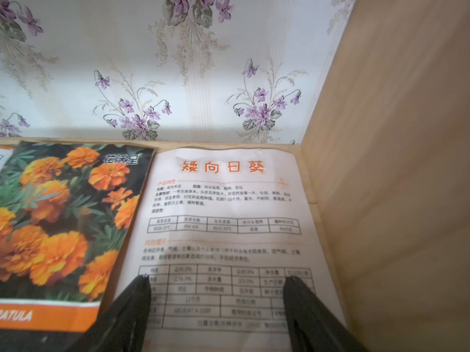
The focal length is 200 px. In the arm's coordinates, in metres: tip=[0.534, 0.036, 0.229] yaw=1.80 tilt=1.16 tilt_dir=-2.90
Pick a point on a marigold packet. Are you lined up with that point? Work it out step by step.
Marigold packet: pixel (48, 219)
Going straight down, the gripper lands at: (215, 290)
Offset right in the picture: about -0.105 m
Offset up in the picture: about 0.037 m
Picture right, in the arm's axes = (cos(yaw), sin(yaw)) = (cos(1.80), sin(1.80)) = (-0.227, 0.974)
Picture up, in the arm's axes = (-sin(yaw), cos(yaw)) = (-0.974, -0.227)
Move = offset right * picture right + offset up * picture up = -0.105 * (-0.227, 0.974) + 0.037 * (-0.974, -0.227) = (-0.012, -0.111) m
New position = tip + move = (0.534, 0.036) + (-0.012, -0.111) = (0.522, -0.075) m
Distance to move = sqrt((-0.012)^2 + (-0.111)^2) = 0.112 m
Lined up (within 0.02 m)? 0.112 >= 0.02, so no
